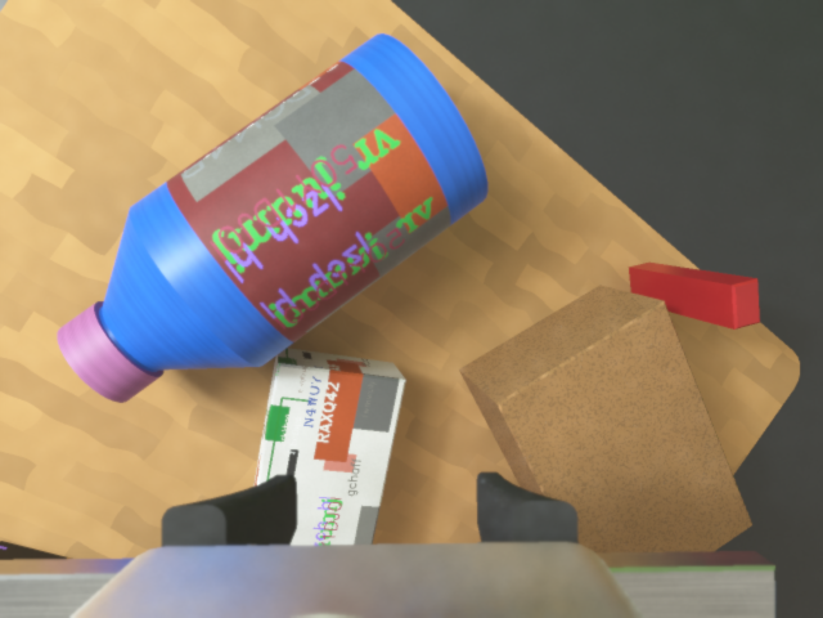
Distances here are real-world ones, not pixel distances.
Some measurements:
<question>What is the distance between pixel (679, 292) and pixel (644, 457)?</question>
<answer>6.5 centimetres</answer>
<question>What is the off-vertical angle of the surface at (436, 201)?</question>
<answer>54°</answer>
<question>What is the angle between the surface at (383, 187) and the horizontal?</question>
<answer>11°</answer>
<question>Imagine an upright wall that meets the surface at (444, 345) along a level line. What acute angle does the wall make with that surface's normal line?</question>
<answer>0°</answer>
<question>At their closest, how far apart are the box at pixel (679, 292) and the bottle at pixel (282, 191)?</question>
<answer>8.6 centimetres</answer>
